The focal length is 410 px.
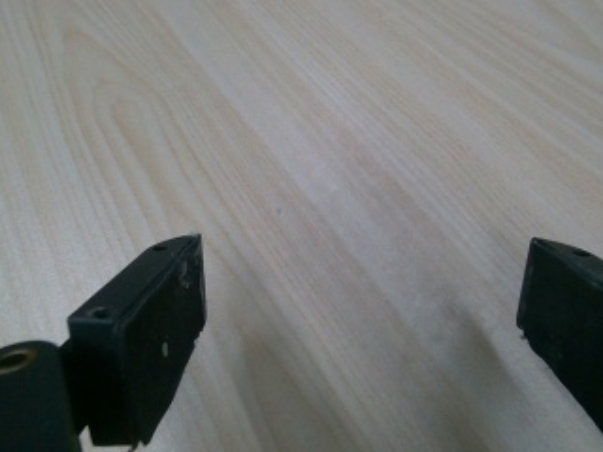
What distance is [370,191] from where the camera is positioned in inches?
5.32

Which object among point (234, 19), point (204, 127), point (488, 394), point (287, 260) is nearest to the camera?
point (488, 394)

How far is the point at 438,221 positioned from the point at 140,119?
112 millimetres

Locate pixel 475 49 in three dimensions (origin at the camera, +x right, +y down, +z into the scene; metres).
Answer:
(0.071, -0.071, 0.162)

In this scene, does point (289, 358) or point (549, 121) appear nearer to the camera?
point (289, 358)

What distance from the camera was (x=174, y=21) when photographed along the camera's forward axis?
0.177m

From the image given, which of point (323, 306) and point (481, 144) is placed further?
point (481, 144)

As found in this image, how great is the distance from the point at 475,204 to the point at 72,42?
17.3 centimetres

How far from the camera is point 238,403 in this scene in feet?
0.356

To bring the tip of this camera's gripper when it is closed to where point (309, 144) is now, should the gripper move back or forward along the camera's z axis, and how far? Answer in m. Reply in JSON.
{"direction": "forward", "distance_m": 0.033}

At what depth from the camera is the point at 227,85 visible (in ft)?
0.522

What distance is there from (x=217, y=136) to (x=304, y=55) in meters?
0.051

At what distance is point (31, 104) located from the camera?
0.525 feet

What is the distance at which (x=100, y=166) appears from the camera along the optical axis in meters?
0.145

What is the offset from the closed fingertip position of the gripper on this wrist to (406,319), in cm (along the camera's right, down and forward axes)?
(1.6, 2.0, 0.4)

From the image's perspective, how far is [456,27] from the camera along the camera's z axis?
16.8 cm

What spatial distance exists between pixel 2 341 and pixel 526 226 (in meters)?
0.160

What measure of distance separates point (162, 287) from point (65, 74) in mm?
135

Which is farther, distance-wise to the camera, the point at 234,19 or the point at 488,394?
the point at 234,19

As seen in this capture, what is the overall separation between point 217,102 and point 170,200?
4.4 centimetres

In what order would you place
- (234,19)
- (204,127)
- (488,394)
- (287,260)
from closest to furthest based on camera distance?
(488,394)
(287,260)
(204,127)
(234,19)

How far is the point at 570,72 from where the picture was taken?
15.4cm

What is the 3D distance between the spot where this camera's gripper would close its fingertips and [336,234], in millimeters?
18

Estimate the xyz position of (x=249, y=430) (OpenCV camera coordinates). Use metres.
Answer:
(-0.013, 0.052, 0.105)

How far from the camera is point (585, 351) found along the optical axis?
69 mm

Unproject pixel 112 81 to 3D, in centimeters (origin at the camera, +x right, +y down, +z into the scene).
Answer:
(-7.4, -5.6, 16.3)

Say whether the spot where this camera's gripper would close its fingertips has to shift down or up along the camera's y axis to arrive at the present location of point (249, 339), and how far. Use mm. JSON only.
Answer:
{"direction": "down", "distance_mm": 26}
